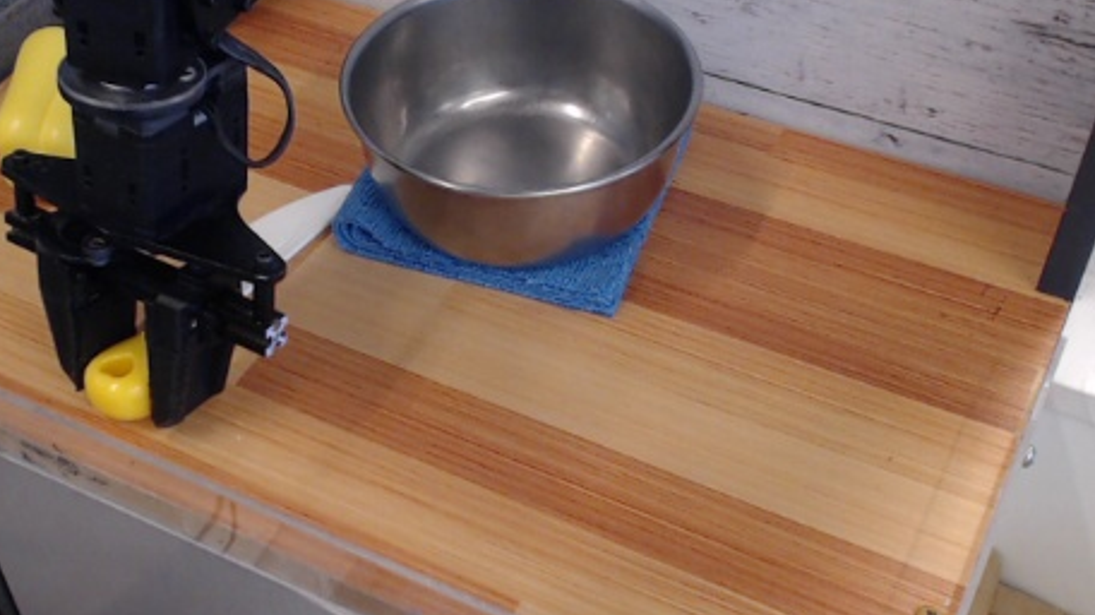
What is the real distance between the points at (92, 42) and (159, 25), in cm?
2.0
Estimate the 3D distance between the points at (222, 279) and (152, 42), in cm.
7.5
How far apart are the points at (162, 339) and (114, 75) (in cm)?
8.0
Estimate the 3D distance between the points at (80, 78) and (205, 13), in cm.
3.9
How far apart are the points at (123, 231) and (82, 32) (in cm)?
6.0
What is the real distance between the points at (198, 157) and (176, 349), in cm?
5.6
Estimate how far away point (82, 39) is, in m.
0.389
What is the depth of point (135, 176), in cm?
40.5
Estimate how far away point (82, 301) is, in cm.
45.3
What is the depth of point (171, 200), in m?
0.419
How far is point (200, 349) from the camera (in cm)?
42.9
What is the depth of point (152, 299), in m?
0.436
